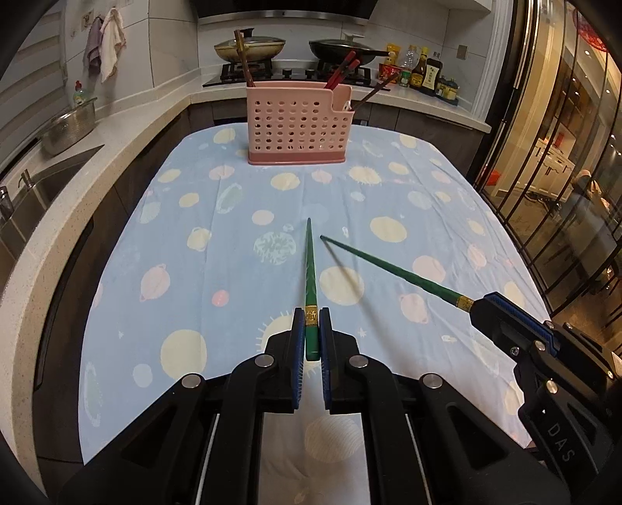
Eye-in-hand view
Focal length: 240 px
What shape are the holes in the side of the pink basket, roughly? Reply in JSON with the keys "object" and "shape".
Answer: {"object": "holes in the pink basket", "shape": "round"}
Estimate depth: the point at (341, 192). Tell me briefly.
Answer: Approximately 37.0 cm.
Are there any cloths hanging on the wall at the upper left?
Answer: Yes, two cloths are hanging there.
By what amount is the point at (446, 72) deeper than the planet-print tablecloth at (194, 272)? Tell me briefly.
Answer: Something like 72.2 cm.
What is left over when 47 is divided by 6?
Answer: The remainder is 5, since 6 times 7 is 42.
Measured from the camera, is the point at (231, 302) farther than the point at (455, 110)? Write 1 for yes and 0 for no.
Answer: 0
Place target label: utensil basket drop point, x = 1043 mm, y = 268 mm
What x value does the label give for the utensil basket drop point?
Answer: 1043 mm
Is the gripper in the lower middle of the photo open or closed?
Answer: It is closed, or nearly so, around a green chopstick.
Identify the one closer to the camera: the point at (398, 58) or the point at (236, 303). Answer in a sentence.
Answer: The point at (236, 303) is in front.
